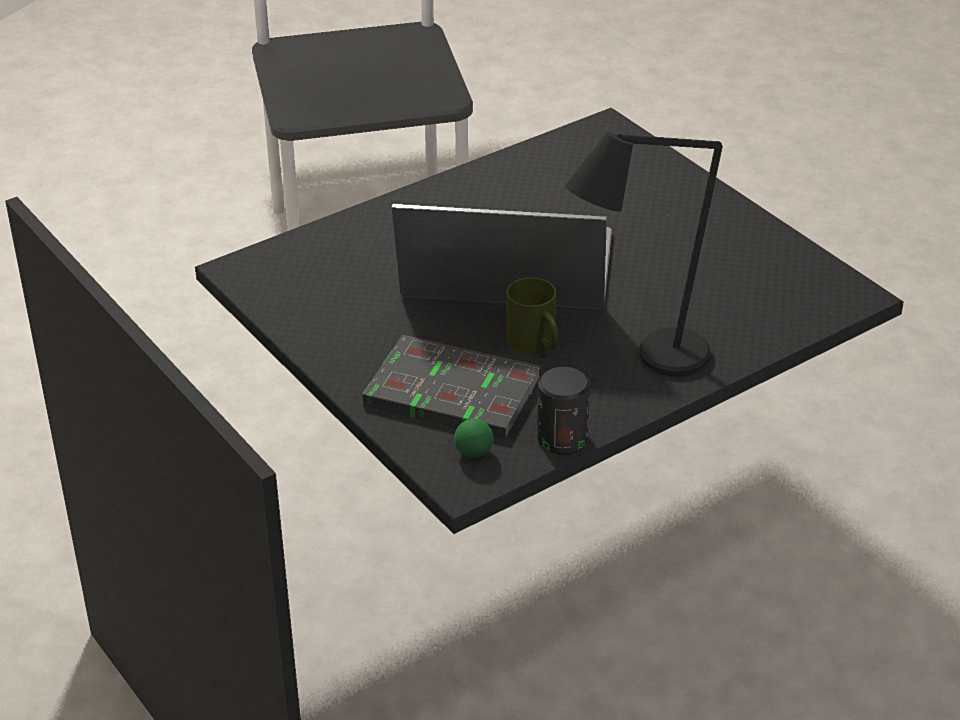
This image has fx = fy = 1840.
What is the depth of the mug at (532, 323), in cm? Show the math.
Real span ≈ 12.0 cm
Endpoints: (532, 277), (532, 353)
Apparent span = 353 - 277 = 76 px
Distance from the camera = focal length * real span / apparent span = 1840 * 12.0 / 76 = 290.5 cm
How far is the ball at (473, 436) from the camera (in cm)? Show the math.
Real span ≈ 5.5 cm
Endpoints: (473, 419), (473, 457)
Apparent span = 457 - 419 = 38 px
Distance from the camera = focal length * real span / apparent span = 1840 * 5.5 / 38 = 266.3 cm
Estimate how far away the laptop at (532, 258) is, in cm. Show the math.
Real span ≈ 33.3 cm
Endpoints: (396, 251), (608, 263)
Apparent span = sqrt((608 - 396)^2 + (263 - 251)^2) = 212 px
Distance from the camera = focal length * real span / apparent span = 1840 * 33.3 / 212 = 289.0 cm
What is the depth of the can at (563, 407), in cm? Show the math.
Real span ≈ 12.6 cm
Endpoints: (562, 453), (564, 367)
Apparent span = sqrt((564 - 562)^2 + (453 - 367)^2) = 86 px
Distance from the camera = focal length * real span / apparent span = 1840 * 12.6 / 86 = 269.6 cm
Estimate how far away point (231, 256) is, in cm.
308.6
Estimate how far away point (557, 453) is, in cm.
268.2
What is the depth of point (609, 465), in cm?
373.6
